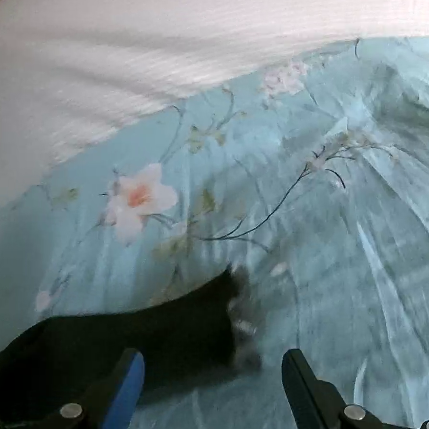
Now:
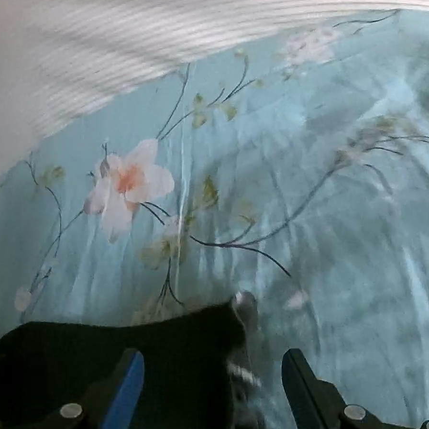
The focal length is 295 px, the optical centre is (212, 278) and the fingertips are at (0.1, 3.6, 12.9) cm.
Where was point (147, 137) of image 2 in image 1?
[152, 161]
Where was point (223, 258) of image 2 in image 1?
[220, 248]
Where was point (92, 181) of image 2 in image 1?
[105, 199]
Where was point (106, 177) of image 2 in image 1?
[118, 195]
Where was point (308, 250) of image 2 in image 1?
[285, 234]
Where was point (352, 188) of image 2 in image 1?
[317, 186]
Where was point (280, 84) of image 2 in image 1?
[260, 114]
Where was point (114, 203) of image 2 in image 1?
[126, 215]
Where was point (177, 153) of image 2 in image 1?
[178, 173]
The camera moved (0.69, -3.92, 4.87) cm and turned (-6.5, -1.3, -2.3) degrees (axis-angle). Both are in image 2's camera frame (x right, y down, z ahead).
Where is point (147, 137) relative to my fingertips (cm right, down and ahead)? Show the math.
In image 1: (152, 161)
Lens distortion: too large to triangulate
Depth ≈ 27.5 cm
Right of the camera ≈ -6.7 cm
Down from the camera ≈ -14.6 cm
From the fingertips = (right, down, depth) - fingertips = (-6.7, -14.6, 27.5) - (0.1, 3.6, 12.9) = (-6.8, -18.2, 14.6) cm
Between the fingers? no
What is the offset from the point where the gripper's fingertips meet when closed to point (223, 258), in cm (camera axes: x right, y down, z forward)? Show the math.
In image 1: (220, 248)
Lens distortion: small
With the camera's turn undone = (220, 248) rotated by (6.5, 1.3, 2.3) degrees = (229, 214)
Disparity in y = 214 - 258 = -44 px
Pixels from centre = 214 - 278 = -64 px
Depth = (focal length × move down - pixels from centre × move ahead) / disparity = (295 × (-3.92) - (-64) × 4.87) / (-44) = (-1156.4 - (-311.68)) / (-44) = -844.72 / (-44) = 19.2 cm
Right of the camera = (x - centre x) × depth / focal length = (223 - 212) × 19.2 / 295 = 0.7 cm
Down from the camera = (y - centre y) × depth / focal length = (258 - 278) × 19.2 / 295 = -1.3 cm
From the fingertips = (right, down, depth) - fingertips = (0.7, -1.3, 19.2) - (0.1, 3.6, 12.9) = (0.6, -4.9, 6.3) cm
Between the fingers? no
